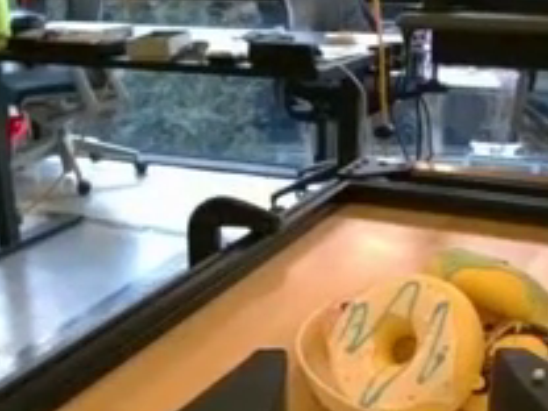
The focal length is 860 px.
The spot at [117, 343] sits 513 mm from the camera.
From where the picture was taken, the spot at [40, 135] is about 4561 mm away.
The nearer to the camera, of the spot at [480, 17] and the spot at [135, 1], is the spot at [480, 17].
